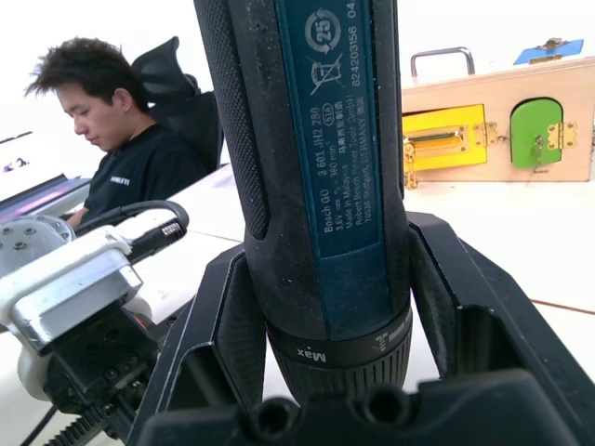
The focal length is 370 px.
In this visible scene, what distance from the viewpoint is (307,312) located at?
7.6cm

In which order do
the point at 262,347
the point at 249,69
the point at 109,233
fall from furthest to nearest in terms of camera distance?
1. the point at 109,233
2. the point at 262,347
3. the point at 249,69

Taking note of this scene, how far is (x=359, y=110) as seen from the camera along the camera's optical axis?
62mm

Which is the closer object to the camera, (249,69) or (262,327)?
(249,69)

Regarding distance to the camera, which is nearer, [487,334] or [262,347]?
[487,334]

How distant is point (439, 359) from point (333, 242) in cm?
3.2

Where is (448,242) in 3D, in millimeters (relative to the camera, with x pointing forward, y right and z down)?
(73, 30, 4)

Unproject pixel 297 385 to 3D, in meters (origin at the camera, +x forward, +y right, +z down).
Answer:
(0.090, 0.000, 0.040)

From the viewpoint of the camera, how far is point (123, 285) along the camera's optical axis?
13.4 cm

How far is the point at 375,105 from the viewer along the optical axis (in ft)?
0.21

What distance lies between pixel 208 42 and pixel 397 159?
40 millimetres

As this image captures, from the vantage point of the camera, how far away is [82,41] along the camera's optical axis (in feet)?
2.88

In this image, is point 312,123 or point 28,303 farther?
point 28,303

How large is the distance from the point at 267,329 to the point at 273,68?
6.0cm

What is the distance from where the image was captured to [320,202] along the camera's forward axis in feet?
0.21

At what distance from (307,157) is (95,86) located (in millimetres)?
1042

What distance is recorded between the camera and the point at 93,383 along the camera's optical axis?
145 mm

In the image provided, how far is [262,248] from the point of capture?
0.07 m

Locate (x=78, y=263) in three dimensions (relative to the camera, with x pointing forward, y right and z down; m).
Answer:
(0.128, -0.079, 0.014)

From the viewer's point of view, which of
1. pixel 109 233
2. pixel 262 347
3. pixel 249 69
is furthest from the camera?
pixel 109 233

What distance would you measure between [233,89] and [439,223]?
0.05 m

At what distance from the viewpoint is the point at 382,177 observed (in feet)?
0.22
